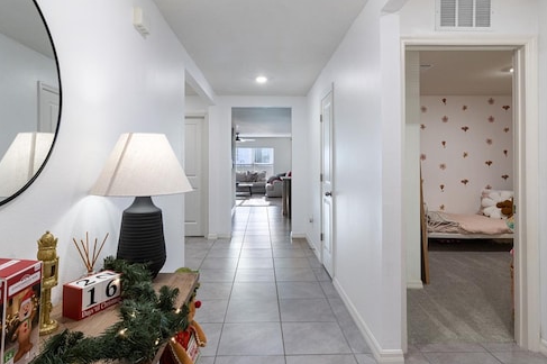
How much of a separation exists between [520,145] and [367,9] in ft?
4.49

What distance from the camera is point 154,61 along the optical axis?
2.15 m

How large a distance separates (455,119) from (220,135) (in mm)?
3910

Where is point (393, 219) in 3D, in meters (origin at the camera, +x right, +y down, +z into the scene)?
(0.74, 0.23, 2.05)

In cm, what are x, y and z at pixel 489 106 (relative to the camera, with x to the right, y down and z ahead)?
(358, -127, 541)

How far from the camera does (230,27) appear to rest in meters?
2.61

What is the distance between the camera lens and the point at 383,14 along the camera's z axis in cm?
196

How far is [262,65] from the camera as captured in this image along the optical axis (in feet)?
12.1

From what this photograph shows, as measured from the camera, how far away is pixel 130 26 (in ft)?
5.72

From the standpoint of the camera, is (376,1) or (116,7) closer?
(116,7)

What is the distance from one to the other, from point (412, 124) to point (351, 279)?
67.0 inches

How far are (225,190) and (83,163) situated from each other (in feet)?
13.3

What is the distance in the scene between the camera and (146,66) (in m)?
2.00

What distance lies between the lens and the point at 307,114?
5.39 m

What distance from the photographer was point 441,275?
12.1ft

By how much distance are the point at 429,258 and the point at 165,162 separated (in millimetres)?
4016

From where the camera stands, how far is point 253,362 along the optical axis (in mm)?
2080

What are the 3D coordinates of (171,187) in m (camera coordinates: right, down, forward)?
(-0.42, 0.02, 1.32)

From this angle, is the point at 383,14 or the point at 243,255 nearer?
the point at 383,14

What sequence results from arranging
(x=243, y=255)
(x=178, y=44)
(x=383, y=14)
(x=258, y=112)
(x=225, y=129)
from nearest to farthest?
1. (x=383, y=14)
2. (x=178, y=44)
3. (x=243, y=255)
4. (x=225, y=129)
5. (x=258, y=112)

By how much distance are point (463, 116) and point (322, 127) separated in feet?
9.52

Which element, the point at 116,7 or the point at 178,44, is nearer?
the point at 116,7

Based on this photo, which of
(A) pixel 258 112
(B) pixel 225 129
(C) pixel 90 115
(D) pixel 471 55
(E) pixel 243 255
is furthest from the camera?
(A) pixel 258 112
